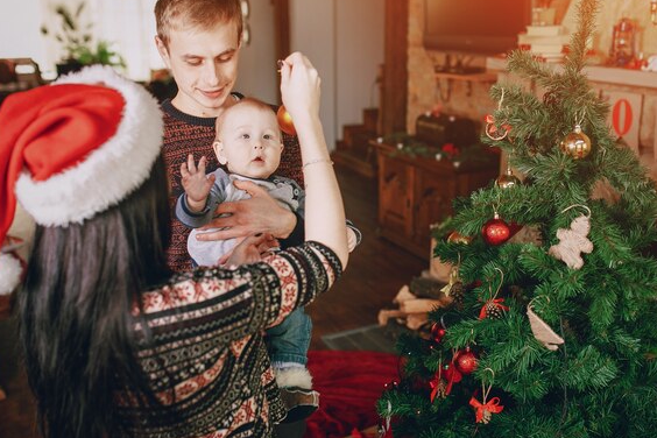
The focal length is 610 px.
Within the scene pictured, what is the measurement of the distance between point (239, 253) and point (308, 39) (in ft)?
21.5

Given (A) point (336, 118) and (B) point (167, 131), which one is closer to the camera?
(B) point (167, 131)

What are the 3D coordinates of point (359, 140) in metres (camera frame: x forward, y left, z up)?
(7.40, -0.38, 0.96)

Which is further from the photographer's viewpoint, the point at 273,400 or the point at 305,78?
the point at 273,400

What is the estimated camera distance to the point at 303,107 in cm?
107

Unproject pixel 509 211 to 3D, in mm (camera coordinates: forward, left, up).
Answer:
(1543, -462, 19)

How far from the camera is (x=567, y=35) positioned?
3.10m

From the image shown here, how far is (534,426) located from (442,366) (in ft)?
1.04

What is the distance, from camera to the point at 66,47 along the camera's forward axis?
959 cm

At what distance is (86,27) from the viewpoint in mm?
10523

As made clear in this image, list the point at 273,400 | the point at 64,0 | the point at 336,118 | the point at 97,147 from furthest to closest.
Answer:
the point at 64,0 → the point at 336,118 → the point at 273,400 → the point at 97,147

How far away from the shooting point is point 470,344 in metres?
1.69

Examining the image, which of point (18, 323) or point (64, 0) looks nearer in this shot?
point (18, 323)

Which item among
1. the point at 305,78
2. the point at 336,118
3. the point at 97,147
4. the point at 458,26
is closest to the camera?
the point at 97,147

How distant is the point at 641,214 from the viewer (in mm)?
1539

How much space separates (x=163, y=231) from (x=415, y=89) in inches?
175

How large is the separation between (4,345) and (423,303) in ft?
7.74

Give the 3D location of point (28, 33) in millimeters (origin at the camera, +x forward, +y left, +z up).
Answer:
(11173, 5484, 3397)

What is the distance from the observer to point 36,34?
11.2m

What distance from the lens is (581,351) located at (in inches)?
57.4

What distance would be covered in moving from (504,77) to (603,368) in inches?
89.3

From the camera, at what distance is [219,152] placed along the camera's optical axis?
1.46 m

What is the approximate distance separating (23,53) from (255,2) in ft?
18.3
